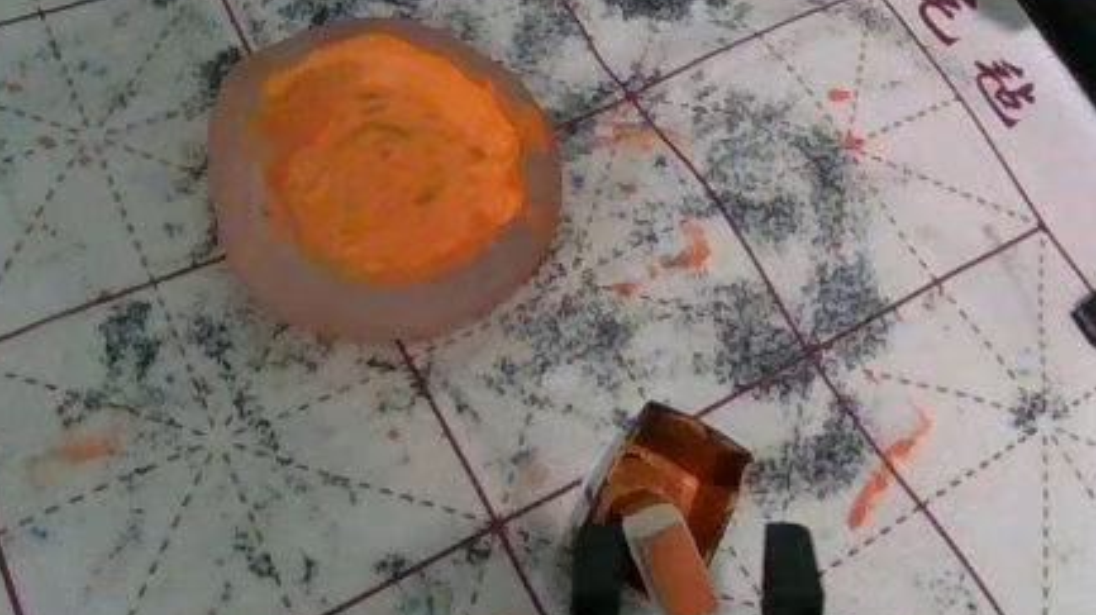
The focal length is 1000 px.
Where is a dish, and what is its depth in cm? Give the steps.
Pixel: (246, 203)
Edge pixels: (211, 182), (563, 182)
Size in the image = 563 − 211 = 352 px
Physical size ≈ 9.3 cm
Depth = focal length × physical size / size in the image = 1000 × 9.3 / 352 = 26.4 cm
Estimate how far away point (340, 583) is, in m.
0.229
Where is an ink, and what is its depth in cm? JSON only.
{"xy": [391, 158], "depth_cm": 27.3}
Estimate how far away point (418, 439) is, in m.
0.249
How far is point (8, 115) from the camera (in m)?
0.273
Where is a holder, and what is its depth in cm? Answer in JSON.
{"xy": [709, 461], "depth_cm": 21.1}
